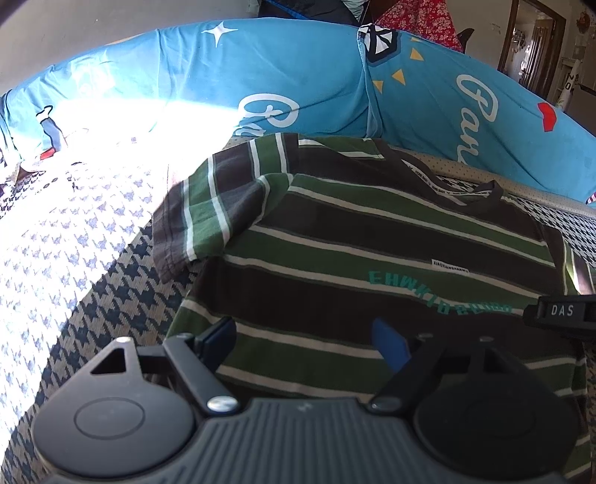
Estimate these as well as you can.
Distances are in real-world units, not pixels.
How far is point (275, 351) from point (163, 128)? A rough figure will do.
Answer: About 332mm.
Range to point (275, 351)? A rough figure will do.
Answer: About 170mm.
From this vantage point, how far off is point (184, 218)? A rough figure will do.
Answer: About 234mm.
Between point (126, 156) and point (445, 235), how far is it? A rough figure will do.
Answer: About 392mm.
In terms of depth, which comes first from the camera: point (445, 235) or point (163, 128)?
Answer: Point (445, 235).
Please report the distance between the lens and point (279, 248). A rough figure will do.
Answer: About 219mm.
